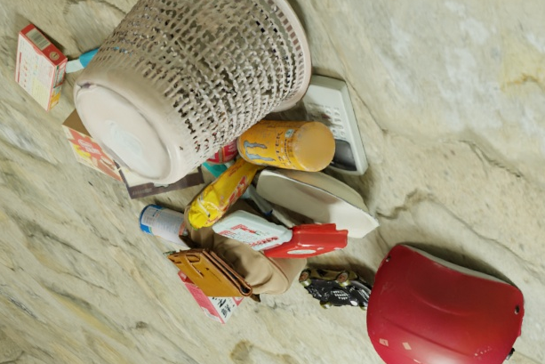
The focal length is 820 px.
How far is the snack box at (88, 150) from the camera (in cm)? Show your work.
Opposite edges: (69, 115), (120, 180)
Actual size ≈ 12.9 cm
Size in pixels = √((120 - 69)² + (180 - 115)²) = 83 px
Depth = focal length · actual size / size in pixels = 820 · 12.9 / 83 = 127.4 cm
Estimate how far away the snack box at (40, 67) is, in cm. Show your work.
Opposite edges: (40, 30), (40, 106)
Actual size ≈ 11.7 cm
Size in pixels = 106 - 30 = 76 px
Depth = focal length · actual size / size in pixels = 820 · 11.7 / 76 = 126.2 cm
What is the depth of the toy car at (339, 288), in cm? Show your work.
Opposite edges: (299, 282), (371, 286)
Actual size ≈ 11.1 cm
Size in pixels = √((371 - 299)² + (286 - 282)²) = 72 px
Depth = focal length · actual size / size in pixels = 820 · 11.1 / 72 = 126.4 cm
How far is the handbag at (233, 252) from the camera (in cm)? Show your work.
Opposite edges: (203, 227), (284, 292)
Actual size ≈ 16.3 cm
Size in pixels = √((284 - 203)² + (292 - 227)²) = 104 px
Depth = focal length · actual size / size in pixels = 820 · 16.3 / 104 = 128.5 cm
